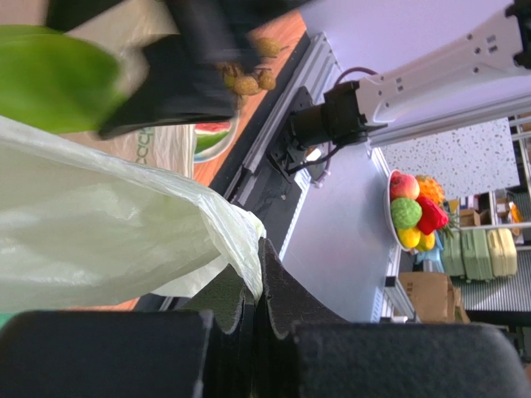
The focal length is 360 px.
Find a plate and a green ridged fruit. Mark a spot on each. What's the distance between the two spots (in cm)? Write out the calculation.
Plate: at (209, 153), depth ≈ 41.7 cm
Green ridged fruit: at (406, 210), depth ≈ 84.3 cm
Difference in the image plane ≈ 41.2 cm
Depth difference = 84.3 - 41.7 = 42.6 cm
Distance = √(difference in the image plane² + depth difference²) = √(41.2² + 42.6²) = 59.3 cm
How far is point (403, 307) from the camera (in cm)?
88.3
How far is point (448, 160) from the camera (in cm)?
244.6
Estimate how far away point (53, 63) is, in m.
0.163
